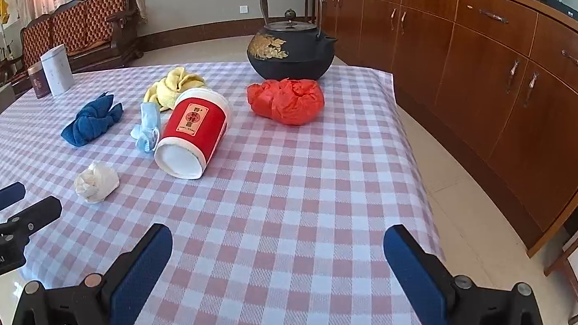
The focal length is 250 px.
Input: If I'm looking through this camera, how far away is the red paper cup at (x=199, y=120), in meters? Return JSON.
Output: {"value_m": 0.235}
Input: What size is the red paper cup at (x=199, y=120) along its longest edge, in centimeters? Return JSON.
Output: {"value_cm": 9.8}
